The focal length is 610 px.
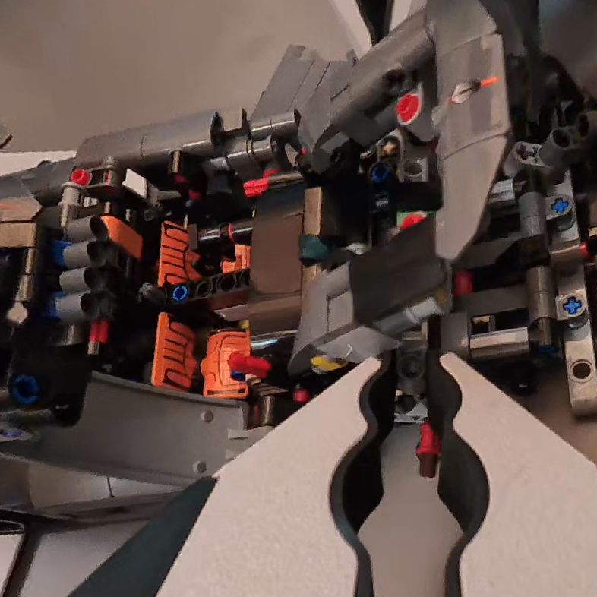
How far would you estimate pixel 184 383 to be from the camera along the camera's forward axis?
16.4 centimetres

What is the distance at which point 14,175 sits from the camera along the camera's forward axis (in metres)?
0.197

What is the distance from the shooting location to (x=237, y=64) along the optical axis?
0.300 meters

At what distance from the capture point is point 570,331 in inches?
6.07

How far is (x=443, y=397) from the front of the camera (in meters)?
0.114

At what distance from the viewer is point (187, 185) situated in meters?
0.198
